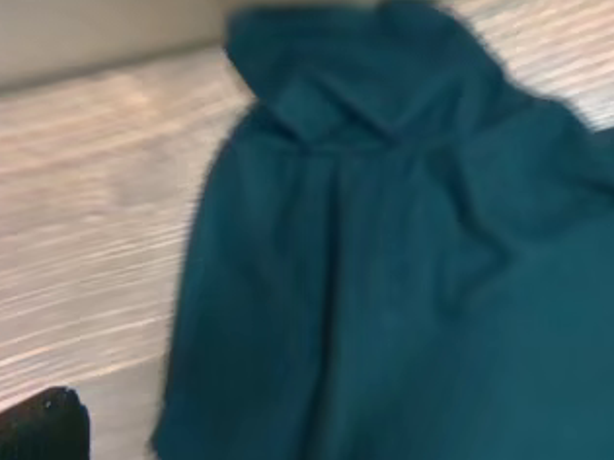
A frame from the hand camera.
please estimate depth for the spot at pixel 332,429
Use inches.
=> 13.3 in
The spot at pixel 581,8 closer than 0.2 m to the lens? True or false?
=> False
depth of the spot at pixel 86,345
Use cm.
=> 37.0 cm
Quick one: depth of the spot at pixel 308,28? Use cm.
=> 36.3 cm
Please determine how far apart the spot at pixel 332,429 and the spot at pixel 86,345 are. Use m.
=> 0.143 m
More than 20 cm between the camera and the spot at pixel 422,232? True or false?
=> True
